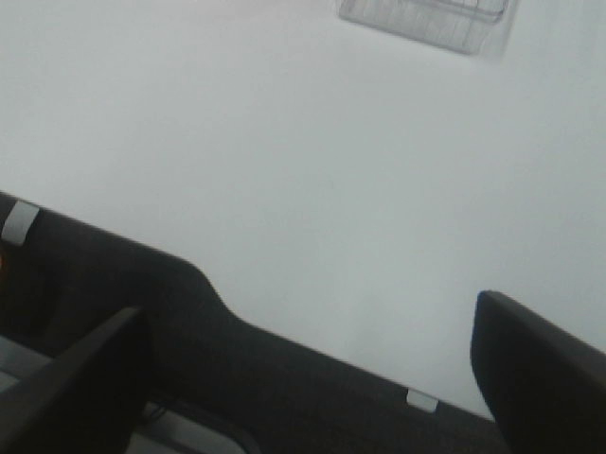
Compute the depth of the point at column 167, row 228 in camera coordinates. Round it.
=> approx. 14in
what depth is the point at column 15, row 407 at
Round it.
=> approx. 3in
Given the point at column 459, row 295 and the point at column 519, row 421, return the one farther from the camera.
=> the point at column 459, row 295
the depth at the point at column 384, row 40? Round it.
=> approx. 16in
